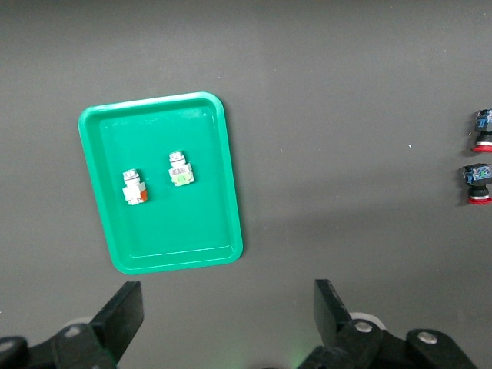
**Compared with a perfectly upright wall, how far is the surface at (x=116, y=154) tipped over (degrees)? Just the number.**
90

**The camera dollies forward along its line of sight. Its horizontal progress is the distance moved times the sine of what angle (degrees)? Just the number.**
13

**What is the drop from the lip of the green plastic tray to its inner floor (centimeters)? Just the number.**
3

